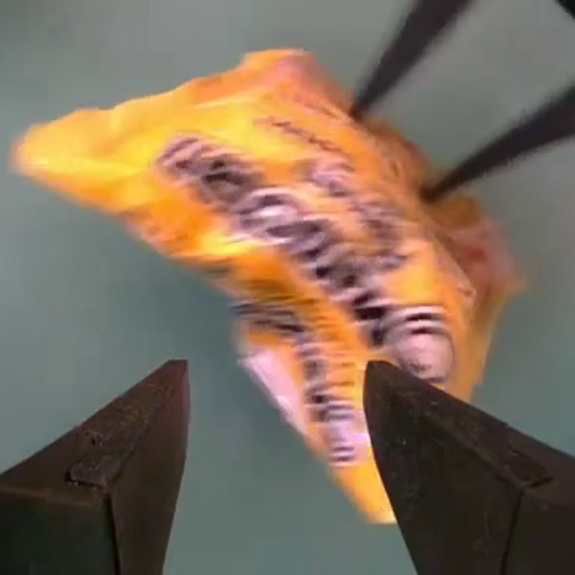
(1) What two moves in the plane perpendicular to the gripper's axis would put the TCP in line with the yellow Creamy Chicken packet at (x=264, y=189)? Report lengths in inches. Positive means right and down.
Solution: (-0.1, -1.4)
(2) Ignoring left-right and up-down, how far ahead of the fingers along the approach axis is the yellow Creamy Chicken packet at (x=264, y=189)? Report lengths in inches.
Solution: 1.3
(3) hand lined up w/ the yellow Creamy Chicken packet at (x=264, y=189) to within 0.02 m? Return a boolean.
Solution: false
